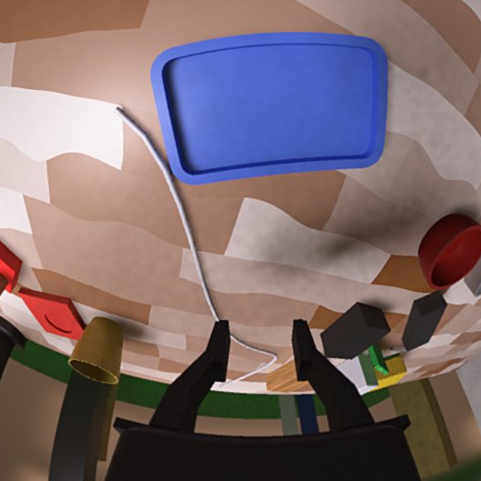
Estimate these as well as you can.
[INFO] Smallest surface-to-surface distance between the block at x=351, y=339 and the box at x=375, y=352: 41 millimeters
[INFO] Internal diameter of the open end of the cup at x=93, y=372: 56 millimeters
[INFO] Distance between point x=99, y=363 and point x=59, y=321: 106 millimeters
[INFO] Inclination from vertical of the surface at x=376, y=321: 0 degrees
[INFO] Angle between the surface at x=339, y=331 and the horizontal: 90 degrees
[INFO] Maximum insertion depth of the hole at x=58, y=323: 4 millimeters
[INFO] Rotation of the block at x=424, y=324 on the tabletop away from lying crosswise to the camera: 70 degrees
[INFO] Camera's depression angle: 53 degrees
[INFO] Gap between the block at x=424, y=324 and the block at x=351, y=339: 46 millimeters
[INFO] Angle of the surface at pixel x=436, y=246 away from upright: 3 degrees
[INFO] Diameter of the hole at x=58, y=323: 42 millimeters
